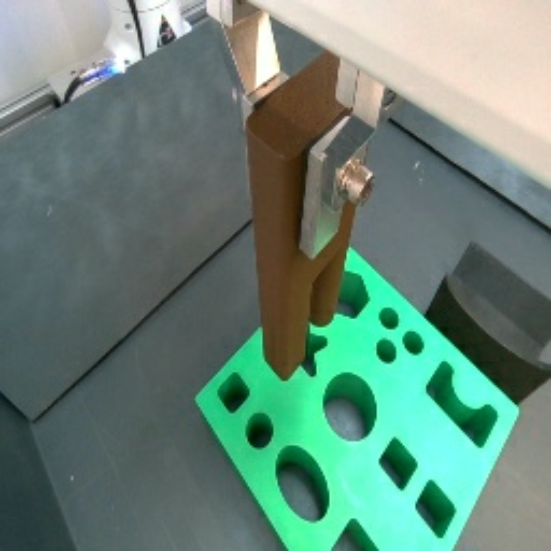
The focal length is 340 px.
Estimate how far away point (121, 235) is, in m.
0.41
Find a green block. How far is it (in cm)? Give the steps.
Location: (435, 429)
Endpoints: (271, 523), (450, 345)
Apparent size = √((450 − 271)² + (523 − 345)²) = 252 px
Actual size ≈ 22.8 cm
Depth = focal length × actual size ÷ apparent size = 340 × 22.8 ÷ 252 = 30.8 cm
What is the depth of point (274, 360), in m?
0.22
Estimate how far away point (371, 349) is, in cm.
36.0
